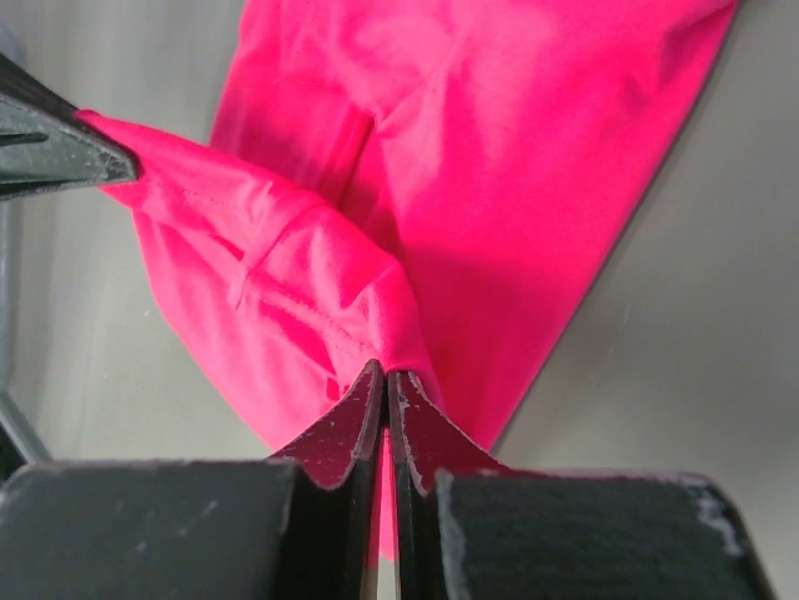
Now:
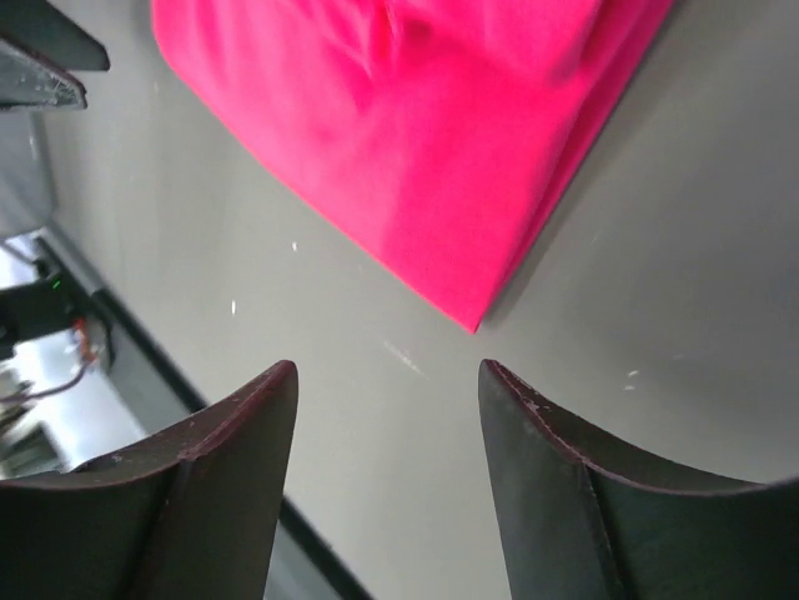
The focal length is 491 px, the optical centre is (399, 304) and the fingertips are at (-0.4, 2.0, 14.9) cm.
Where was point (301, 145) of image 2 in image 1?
[277, 418]
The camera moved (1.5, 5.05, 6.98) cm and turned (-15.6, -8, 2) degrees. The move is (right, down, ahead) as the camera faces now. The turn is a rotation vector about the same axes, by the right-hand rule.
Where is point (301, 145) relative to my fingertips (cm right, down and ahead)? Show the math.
Match in image 1: (277, 418)
Lens distortion: small
With the camera's turn undone = (277, 418) rotated by (15.6, 8, -2) degrees = (352, 284)
Shift in y = 284 - 145 = 139 px
Pixels from centre = 284 - 304 = -20 px
Depth = (focal length * move down - pixels from centre * move ahead) / shift = (491 * 5.05 - (-20) * 6.98) / 139 = (2479.55 - (-139.6)) / 139 = 2619.15 / 139 = 18.8 cm
Right of the camera = (x - centre x) * depth / focal length = (301 - 399) * 18.8 / 491 = -3.8 cm
Down from the camera = (y - centre y) * depth / focal length = (145 - 304) * 18.8 / 491 = -6.1 cm
Offset = (right, down, depth) - fingertips = (-3.8, -6.1, 18.8) - (-0.4, 2.0, 14.9) = (-3.4, -8.1, 3.9) cm
If I closed now, would that point be between the fingertips? no
